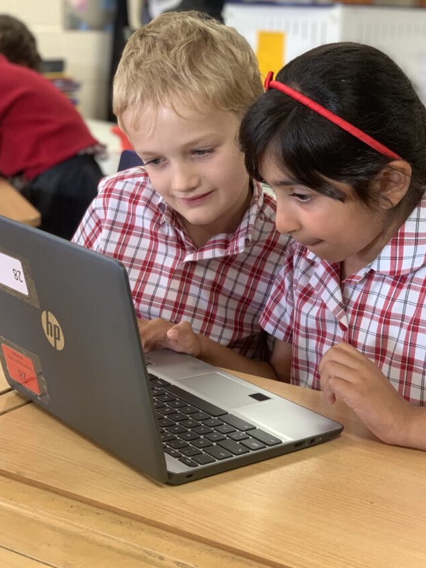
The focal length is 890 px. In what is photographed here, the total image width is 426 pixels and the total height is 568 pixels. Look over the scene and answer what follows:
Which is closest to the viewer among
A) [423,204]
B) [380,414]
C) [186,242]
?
[380,414]

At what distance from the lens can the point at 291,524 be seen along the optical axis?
0.74m

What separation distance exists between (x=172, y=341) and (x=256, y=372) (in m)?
0.19

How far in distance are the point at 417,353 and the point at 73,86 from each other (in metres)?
3.36

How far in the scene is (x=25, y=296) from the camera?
2.98 ft

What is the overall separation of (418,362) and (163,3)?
11.6ft

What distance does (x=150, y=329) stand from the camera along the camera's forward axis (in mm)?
1176

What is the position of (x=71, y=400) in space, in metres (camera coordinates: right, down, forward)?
(-0.14, 0.12, 0.90)

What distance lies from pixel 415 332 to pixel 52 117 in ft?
6.08

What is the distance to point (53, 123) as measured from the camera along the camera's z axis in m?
2.70

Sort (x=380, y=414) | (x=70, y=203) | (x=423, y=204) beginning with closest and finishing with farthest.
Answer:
(x=380, y=414) → (x=423, y=204) → (x=70, y=203)

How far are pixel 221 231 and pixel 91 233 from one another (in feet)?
0.78

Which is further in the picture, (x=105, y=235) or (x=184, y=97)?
(x=105, y=235)

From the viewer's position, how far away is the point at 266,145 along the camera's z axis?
1053 millimetres

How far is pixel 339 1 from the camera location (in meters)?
4.75

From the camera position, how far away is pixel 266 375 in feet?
4.28

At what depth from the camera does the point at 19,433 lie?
93cm

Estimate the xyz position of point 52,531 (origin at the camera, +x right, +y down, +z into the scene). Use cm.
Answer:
(-13, 21, 75)

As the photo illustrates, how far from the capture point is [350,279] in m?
1.15

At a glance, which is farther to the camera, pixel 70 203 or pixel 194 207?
pixel 70 203

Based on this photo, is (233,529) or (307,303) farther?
(307,303)

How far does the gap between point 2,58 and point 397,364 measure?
6.62ft

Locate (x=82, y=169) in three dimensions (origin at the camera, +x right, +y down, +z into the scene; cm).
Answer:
(-39, -35, 269)
